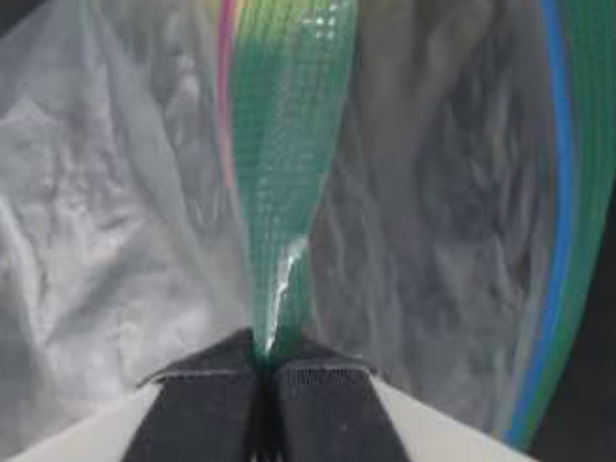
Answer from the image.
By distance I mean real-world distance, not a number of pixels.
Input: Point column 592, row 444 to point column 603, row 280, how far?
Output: 3.9 centimetres
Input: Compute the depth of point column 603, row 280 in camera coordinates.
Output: 28.8 centimetres
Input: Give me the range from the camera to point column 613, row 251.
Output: 28.9 centimetres
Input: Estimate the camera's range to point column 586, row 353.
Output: 28.6 centimetres
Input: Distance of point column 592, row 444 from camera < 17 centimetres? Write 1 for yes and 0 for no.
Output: 0
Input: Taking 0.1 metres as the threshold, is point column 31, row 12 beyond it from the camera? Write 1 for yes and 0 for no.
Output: 1
